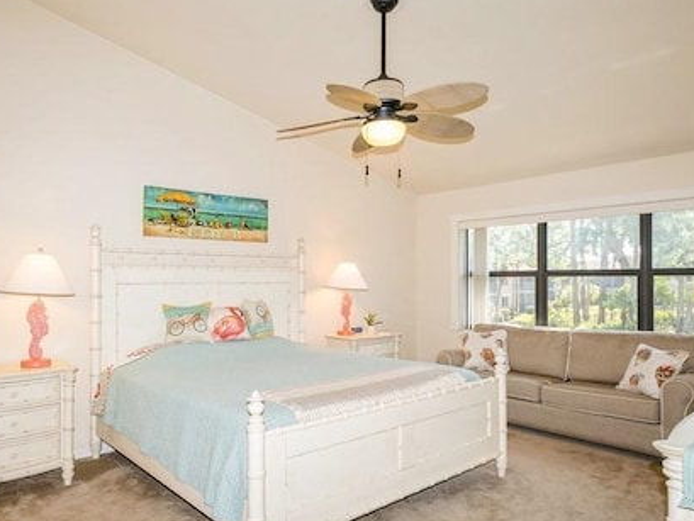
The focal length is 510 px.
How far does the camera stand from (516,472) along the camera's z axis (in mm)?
3597

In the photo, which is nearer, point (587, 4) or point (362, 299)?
point (587, 4)

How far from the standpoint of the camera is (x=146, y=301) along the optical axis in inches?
157

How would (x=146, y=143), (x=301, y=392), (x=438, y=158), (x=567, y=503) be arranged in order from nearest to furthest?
(x=301, y=392), (x=567, y=503), (x=146, y=143), (x=438, y=158)

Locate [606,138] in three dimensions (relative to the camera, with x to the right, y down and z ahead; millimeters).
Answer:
(2175, -1025, 4561)

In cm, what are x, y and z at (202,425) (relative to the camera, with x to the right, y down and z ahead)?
(-72, 82, 246)

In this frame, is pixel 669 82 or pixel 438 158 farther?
pixel 438 158

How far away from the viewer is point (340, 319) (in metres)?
5.63

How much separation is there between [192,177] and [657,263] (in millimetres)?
4363

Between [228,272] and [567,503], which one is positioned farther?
[228,272]

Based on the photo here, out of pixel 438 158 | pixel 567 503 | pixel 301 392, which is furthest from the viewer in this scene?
pixel 438 158

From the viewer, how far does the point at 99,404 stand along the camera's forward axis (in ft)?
11.6

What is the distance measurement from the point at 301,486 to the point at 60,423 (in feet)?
6.11

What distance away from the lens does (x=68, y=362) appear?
11.8 feet

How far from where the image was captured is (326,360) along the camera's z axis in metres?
3.63

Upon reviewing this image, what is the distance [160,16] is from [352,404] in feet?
9.64

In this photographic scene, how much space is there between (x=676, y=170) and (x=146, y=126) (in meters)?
4.59

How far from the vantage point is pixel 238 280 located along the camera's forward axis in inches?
181

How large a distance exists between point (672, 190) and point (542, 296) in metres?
1.59

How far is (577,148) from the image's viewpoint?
4.82m

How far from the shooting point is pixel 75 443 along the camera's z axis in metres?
3.64

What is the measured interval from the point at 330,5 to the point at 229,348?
2.45 meters

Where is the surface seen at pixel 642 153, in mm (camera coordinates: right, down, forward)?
(2596, -939, 4807)
